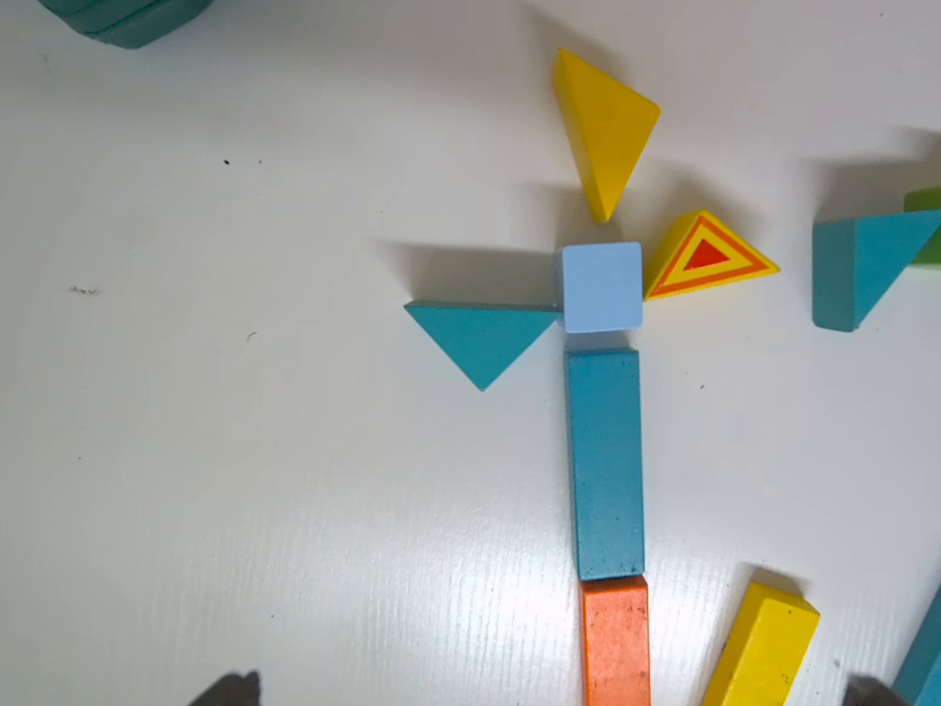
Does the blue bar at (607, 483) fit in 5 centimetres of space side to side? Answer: yes
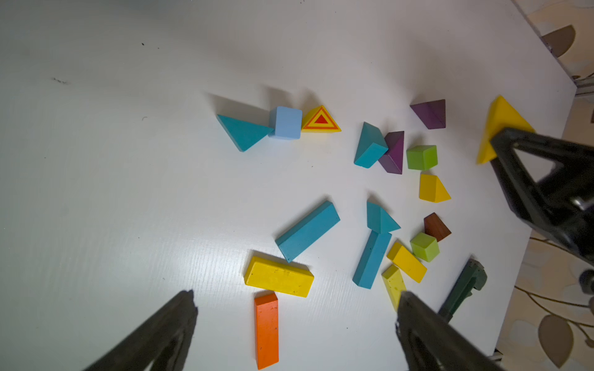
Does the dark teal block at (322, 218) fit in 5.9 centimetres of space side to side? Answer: yes
